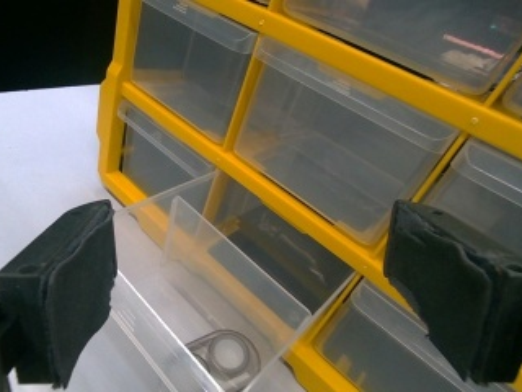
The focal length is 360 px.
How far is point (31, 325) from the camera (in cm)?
6.4
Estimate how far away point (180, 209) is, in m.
0.238
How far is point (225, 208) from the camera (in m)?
0.276
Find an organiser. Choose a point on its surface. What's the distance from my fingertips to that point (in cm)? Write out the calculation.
Where the fingertips would meet: at (249, 216), depth ≈ 11.2 cm
Organiser: at (345, 146), depth ≈ 19.9 cm
Ahead = object depth - fingertip depth = 19.9 - 11.2 = 8.7 cm
Right of the fingertips ≈ 6.1 cm
Down from the fingertips ≈ -3.4 cm
Straight-line distance = √(ahead² + right² + down²) = √(8.7² + 6.1² + (-3.4)²) = 11.2 cm
